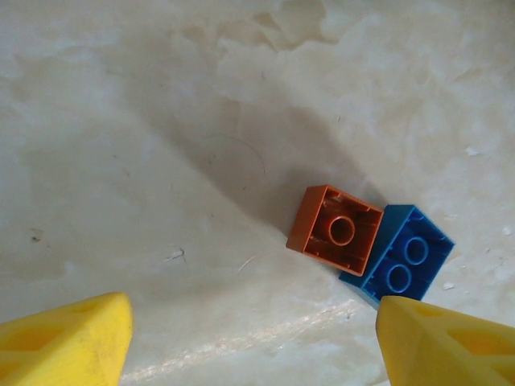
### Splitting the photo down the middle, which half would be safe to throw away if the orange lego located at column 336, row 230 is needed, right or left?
Left.

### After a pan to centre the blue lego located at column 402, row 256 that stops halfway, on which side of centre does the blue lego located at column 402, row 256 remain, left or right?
Right.

